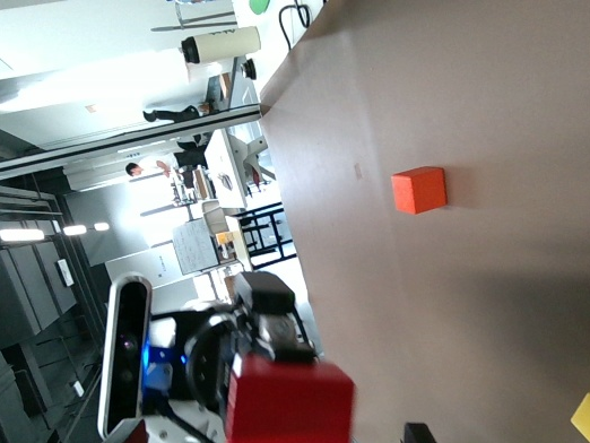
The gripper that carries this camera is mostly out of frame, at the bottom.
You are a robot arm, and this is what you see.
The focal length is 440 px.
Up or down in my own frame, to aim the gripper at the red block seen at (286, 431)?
down

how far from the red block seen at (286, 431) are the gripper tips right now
5.5 centimeters

